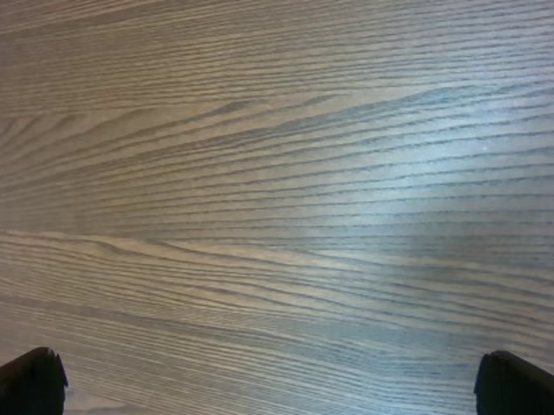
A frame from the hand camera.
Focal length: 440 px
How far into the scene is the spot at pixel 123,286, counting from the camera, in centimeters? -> 42.0 cm from the camera.
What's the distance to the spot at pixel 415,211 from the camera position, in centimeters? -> The camera is 32.0 cm from the spot at pixel 415,211.
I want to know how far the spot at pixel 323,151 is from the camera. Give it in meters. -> Somewhere near 0.343 m.
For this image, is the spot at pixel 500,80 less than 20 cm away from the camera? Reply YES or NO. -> NO
